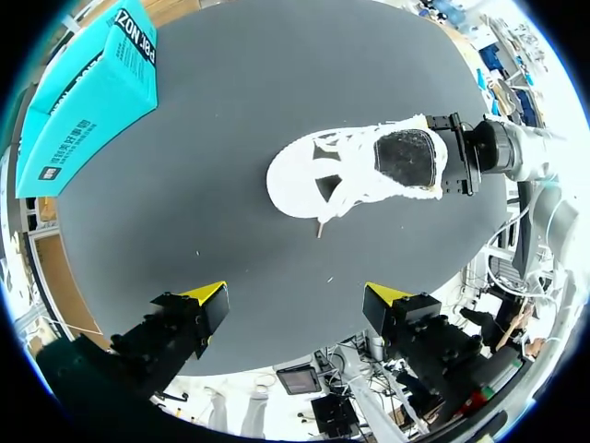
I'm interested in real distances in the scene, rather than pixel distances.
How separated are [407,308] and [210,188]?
0.234 m

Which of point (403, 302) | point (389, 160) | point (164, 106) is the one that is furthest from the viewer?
point (164, 106)

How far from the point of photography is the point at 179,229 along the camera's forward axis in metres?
0.224

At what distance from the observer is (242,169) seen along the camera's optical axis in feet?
0.752

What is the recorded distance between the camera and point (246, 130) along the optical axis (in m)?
0.224

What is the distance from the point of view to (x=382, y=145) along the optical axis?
161 mm

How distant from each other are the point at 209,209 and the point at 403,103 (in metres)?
0.341

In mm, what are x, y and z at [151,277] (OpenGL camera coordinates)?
(-218, -90, -223)

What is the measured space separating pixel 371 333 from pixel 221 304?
1084 mm

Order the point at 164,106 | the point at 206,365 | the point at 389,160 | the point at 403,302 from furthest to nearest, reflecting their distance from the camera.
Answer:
the point at 206,365, the point at 164,106, the point at 389,160, the point at 403,302

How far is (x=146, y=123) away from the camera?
0.652 feet

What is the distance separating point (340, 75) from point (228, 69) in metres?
0.167

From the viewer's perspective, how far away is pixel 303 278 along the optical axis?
0.255 meters

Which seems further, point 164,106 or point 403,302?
point 164,106

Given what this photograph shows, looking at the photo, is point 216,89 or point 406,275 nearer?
point 216,89

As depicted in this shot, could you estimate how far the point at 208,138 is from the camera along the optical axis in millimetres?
218

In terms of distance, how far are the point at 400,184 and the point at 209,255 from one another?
0.238 metres

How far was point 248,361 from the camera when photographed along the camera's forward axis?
26.0 cm

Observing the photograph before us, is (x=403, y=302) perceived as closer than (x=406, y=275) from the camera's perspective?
Yes

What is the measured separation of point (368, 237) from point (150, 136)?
348 mm

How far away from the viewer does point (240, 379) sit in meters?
1.085

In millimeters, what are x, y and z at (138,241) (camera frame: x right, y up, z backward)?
(-232, -35, -215)

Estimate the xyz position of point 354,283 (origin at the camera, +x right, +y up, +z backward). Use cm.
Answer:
(8.5, -9.8, -26.7)
